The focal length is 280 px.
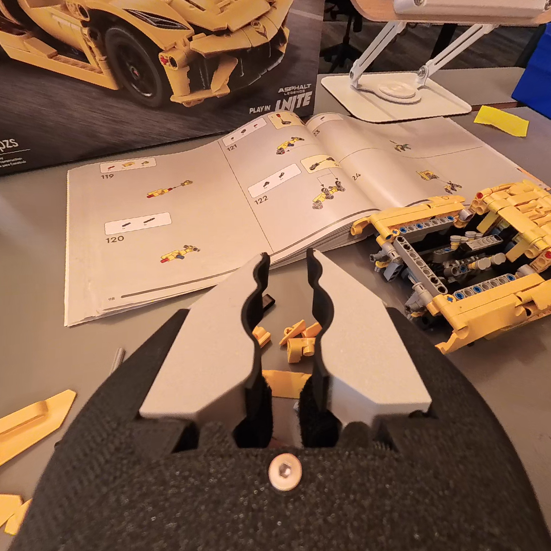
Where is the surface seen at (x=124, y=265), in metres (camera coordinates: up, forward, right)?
(0.008, 0.228, -0.120)

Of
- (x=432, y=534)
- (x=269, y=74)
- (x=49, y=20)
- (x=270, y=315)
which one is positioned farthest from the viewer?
(x=269, y=74)

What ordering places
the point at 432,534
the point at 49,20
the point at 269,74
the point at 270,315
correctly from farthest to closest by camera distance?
1. the point at 269,74
2. the point at 49,20
3. the point at 270,315
4. the point at 432,534

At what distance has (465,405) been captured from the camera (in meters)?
0.06

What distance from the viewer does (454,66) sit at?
255.5 cm

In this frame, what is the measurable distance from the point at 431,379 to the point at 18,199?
14.16 inches

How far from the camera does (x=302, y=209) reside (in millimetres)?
247

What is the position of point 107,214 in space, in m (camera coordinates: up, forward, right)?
(0.055, 0.263, -0.152)

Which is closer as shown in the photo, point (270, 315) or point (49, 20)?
point (270, 315)

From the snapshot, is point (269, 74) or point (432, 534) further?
point (269, 74)

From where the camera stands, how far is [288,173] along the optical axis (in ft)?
0.89

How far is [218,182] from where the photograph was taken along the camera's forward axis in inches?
11.60

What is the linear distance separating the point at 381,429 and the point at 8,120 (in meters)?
0.37

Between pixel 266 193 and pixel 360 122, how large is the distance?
204 mm

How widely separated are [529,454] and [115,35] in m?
0.45

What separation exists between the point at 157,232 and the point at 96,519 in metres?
0.23

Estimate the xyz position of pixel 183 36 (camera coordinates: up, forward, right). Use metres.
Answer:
(0.230, 0.276, -0.088)

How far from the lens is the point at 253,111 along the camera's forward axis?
1.170 ft

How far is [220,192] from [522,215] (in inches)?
10.07

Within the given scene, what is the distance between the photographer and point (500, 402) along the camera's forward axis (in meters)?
0.18

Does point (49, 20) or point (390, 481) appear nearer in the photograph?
point (390, 481)

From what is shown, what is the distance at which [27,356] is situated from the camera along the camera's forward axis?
0.19m

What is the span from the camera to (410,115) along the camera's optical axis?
419 mm
